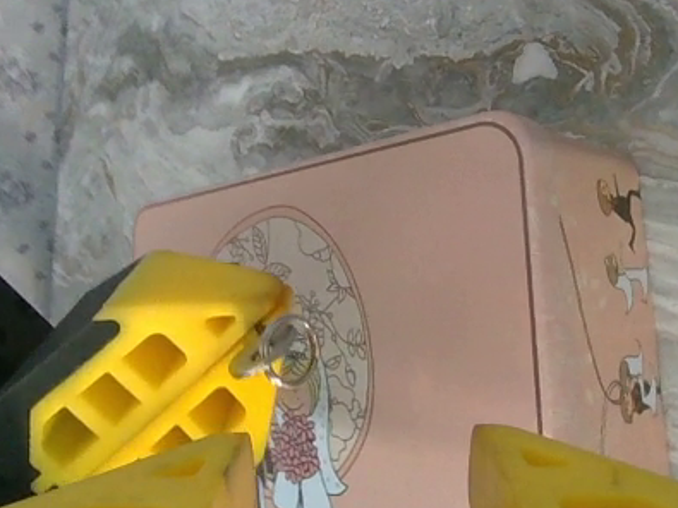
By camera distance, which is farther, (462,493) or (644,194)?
(644,194)

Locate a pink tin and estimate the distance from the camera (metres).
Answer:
(491, 294), 0.200 metres

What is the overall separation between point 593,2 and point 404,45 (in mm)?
102

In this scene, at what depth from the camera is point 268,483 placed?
0.277 m

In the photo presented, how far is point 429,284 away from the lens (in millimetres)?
217

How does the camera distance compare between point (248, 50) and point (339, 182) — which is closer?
point (339, 182)

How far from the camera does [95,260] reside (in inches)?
23.55

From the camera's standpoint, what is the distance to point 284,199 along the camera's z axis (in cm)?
27.2

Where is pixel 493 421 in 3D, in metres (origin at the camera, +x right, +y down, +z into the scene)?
(0.045, 0.049, 0.199)

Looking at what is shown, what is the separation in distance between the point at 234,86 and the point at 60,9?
0.378 m

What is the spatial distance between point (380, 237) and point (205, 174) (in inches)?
10.53

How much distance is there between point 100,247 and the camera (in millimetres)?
590

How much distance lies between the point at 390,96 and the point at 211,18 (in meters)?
0.192

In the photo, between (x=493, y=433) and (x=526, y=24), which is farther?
(x=526, y=24)

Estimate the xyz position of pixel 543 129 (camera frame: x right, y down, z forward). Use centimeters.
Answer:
(6.3, -3.8, 20.3)

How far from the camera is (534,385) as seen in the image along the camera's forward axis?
18.9 cm

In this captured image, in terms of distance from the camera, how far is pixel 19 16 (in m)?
0.681

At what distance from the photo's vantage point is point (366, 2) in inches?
14.13
